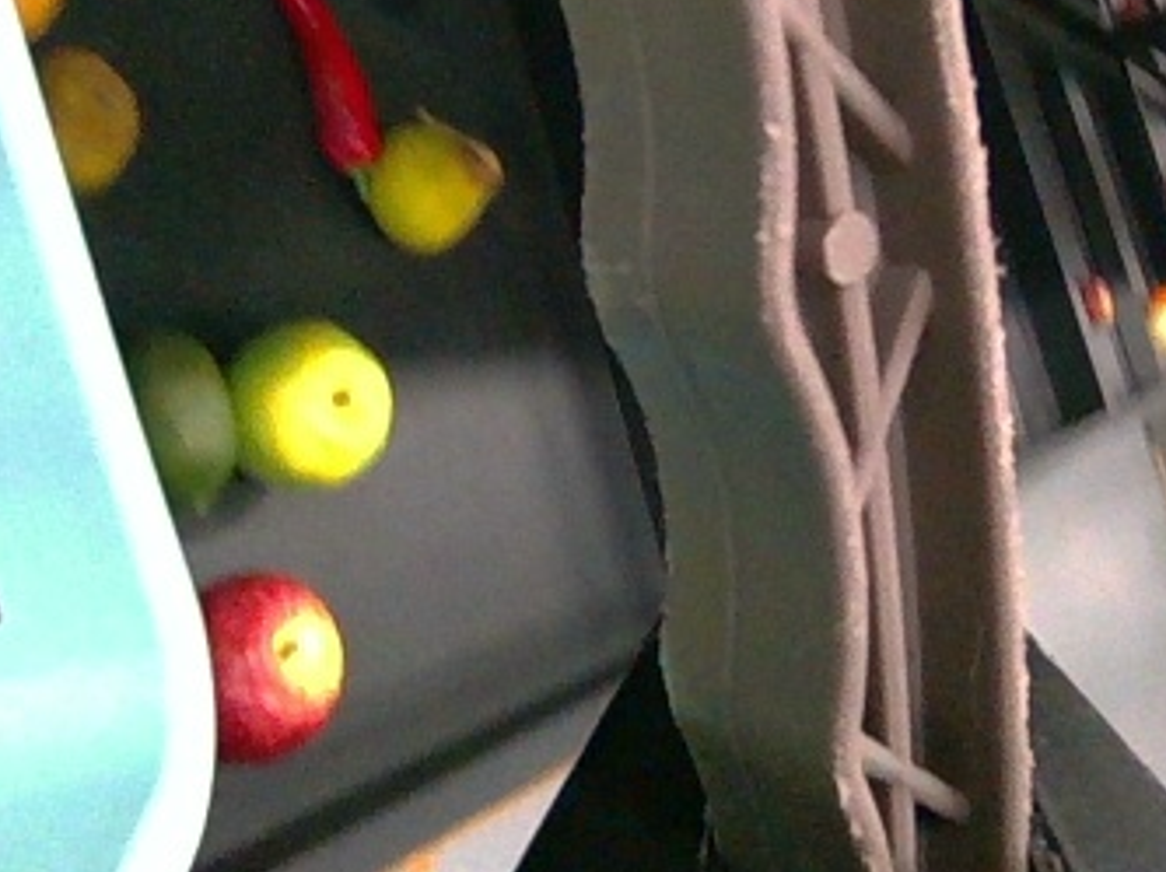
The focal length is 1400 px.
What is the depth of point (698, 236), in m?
0.064
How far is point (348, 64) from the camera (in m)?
0.802
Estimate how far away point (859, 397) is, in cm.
6.6
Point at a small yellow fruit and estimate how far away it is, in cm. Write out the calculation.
Pixel: (428, 190)
Edges: (389, 239), (463, 133)
Size in the image = √((463 - 389)² + (239 - 133)²) = 129 px
Physical size ≈ 7.5 cm
Depth = focal length · physical size / size in the image = 1400 · 7.5 / 129 = 81.4 cm
